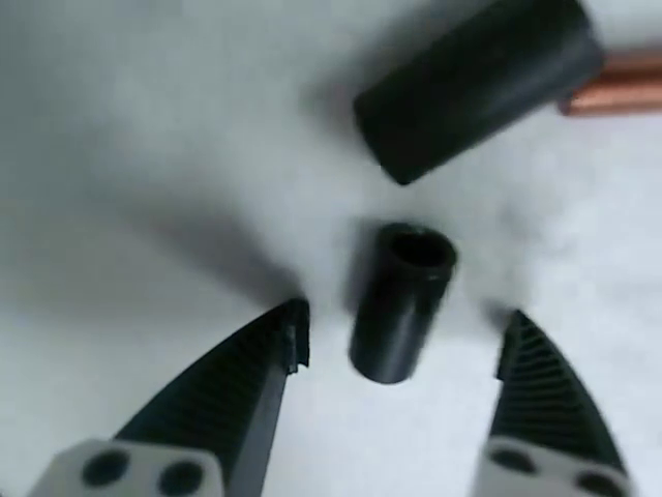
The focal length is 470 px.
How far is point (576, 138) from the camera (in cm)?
8.4
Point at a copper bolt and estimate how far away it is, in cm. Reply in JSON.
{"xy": [621, 87], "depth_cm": 7.1}
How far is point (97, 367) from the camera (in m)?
0.133
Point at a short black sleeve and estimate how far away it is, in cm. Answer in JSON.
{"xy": [403, 300], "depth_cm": 9.4}
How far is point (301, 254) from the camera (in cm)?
10.4
